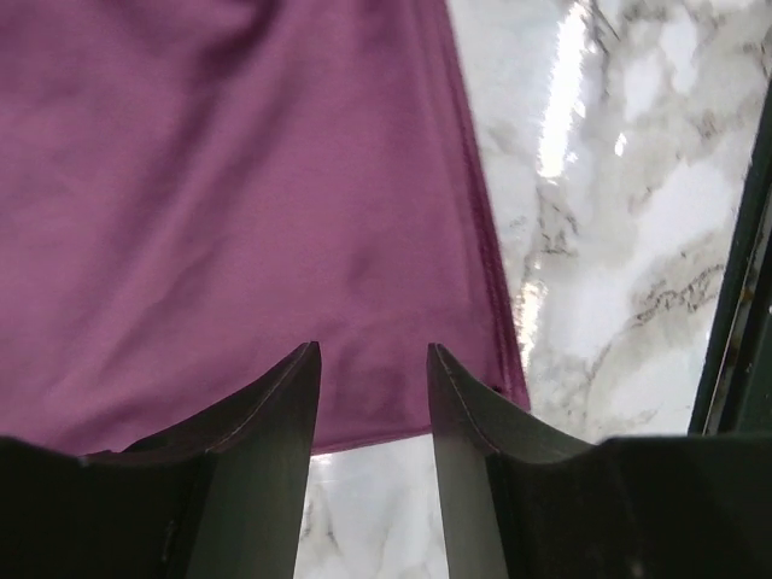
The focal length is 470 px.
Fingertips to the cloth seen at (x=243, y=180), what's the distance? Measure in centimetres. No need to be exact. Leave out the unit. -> 10
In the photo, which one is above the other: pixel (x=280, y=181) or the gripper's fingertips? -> pixel (x=280, y=181)
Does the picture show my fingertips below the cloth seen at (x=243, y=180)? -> yes
